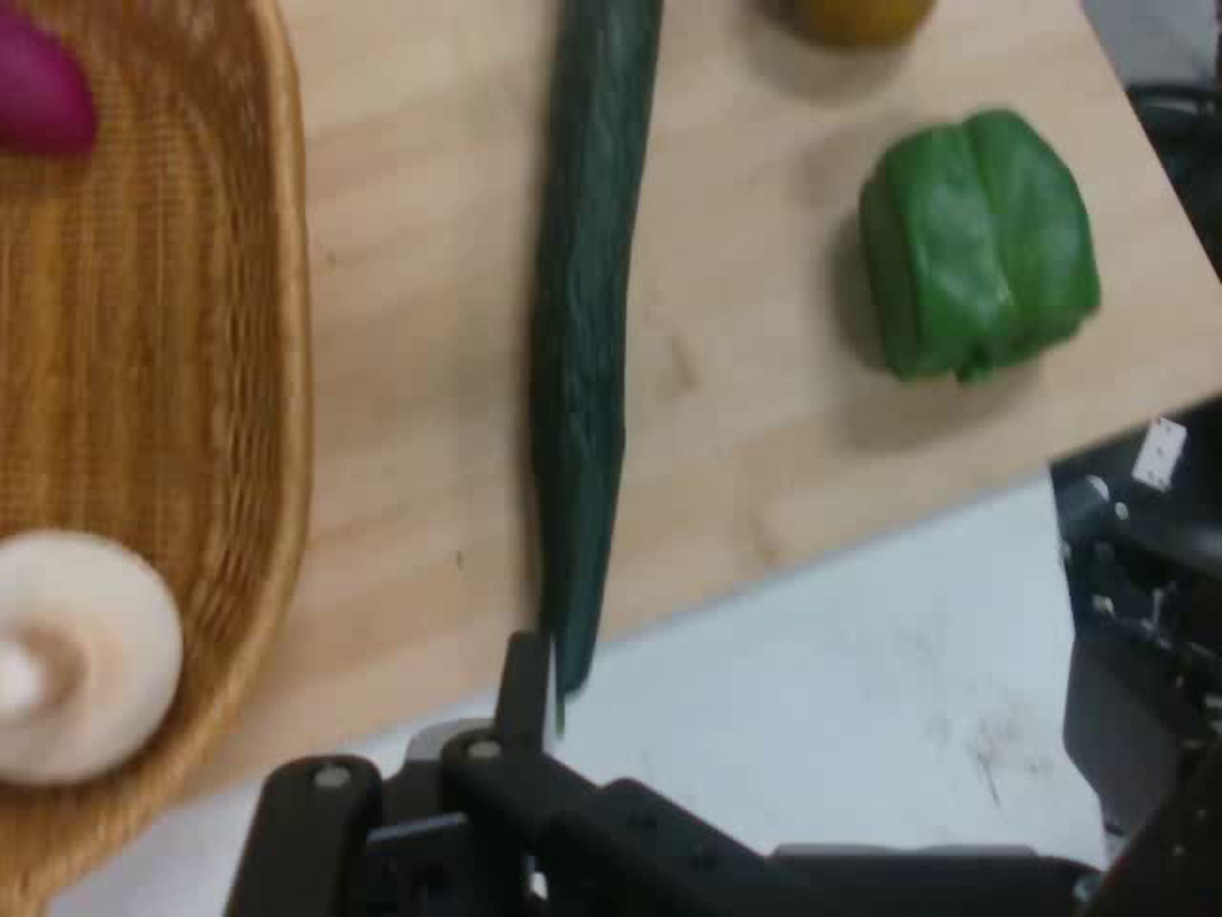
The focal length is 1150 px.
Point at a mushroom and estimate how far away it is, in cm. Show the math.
Location: (75, 660)
Edges: (91, 535), (91, 780)
Span in pixels = 780 - 535 = 245 px
Actual span ≈ 7.6 cm
Depth = focal length · actual span / span in pixels = 1150 · 7.6 / 245 = 35.7 cm
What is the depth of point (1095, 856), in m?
0.389
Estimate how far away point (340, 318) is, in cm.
43.1
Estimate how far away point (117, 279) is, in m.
0.430
